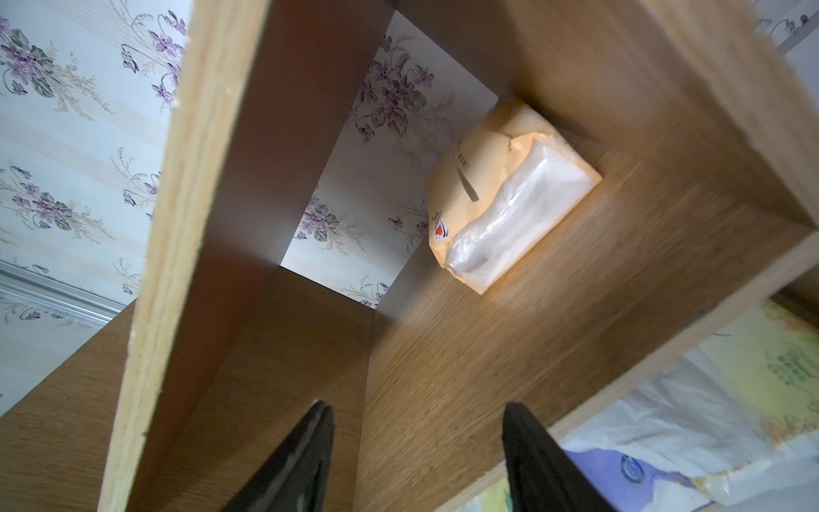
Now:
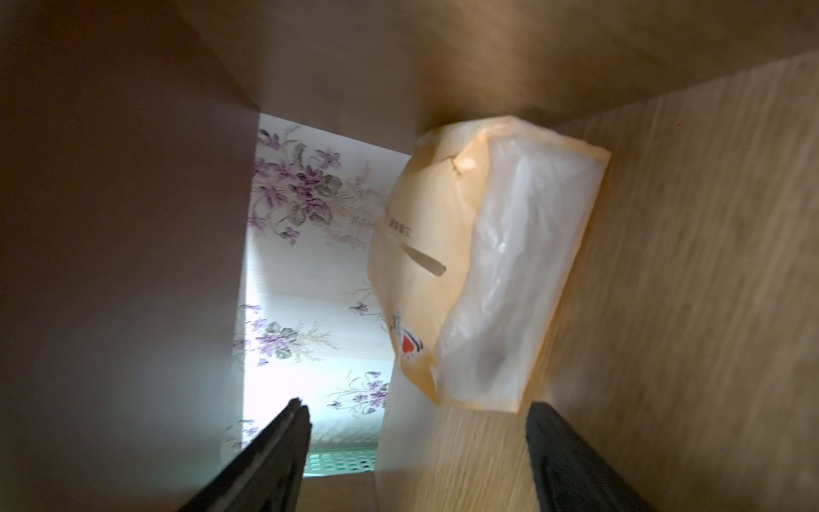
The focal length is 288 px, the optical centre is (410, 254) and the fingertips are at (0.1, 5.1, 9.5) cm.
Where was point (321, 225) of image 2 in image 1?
[395, 134]
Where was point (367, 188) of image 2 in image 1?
[444, 117]
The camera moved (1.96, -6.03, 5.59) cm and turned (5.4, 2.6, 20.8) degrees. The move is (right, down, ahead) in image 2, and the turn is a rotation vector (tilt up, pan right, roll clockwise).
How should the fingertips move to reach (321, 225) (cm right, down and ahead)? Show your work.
In image 1: (395, 134)
Lens distortion: small, but non-square pixels can throw off triangulation
Estimated depth: about 32.6 cm
Right of the camera: about -10.0 cm
Down from the camera: about -3.1 cm
Offset = (right, down, depth) - fingertips = (-10.0, -3.1, 32.6) - (0.1, 5.1, 9.5) = (-10.1, -8.2, 23.1) cm
Between the fingers? no
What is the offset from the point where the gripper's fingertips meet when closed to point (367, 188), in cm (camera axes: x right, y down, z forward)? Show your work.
In image 1: (444, 117)
Lens distortion: small, but non-square pixels can throw off triangulation
Estimated depth: about 31.4 cm
Right of the camera: about -4.7 cm
Down from the camera: about -6.7 cm
Offset = (right, down, depth) - fingertips = (-4.7, -6.7, 31.4) - (0.1, 5.1, 9.5) = (-4.8, -11.8, 21.9) cm
Between the fingers? no
